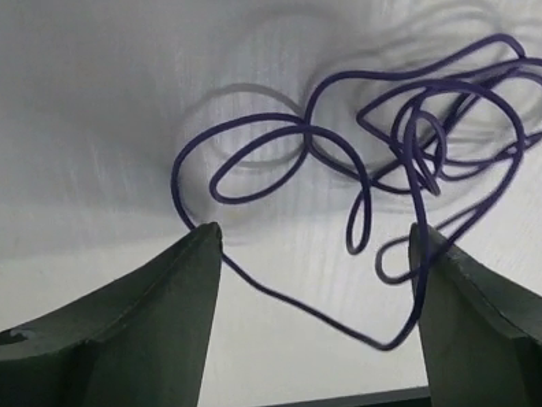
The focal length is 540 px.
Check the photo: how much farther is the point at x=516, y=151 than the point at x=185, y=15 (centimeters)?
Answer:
3.6 cm.
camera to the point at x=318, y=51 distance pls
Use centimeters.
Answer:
11.7 cm.
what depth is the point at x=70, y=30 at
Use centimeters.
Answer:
10.8 cm.
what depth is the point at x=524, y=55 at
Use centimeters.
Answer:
12.2 cm.
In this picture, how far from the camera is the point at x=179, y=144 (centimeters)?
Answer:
13.2 cm.
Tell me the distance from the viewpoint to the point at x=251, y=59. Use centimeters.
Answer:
11.7 cm.
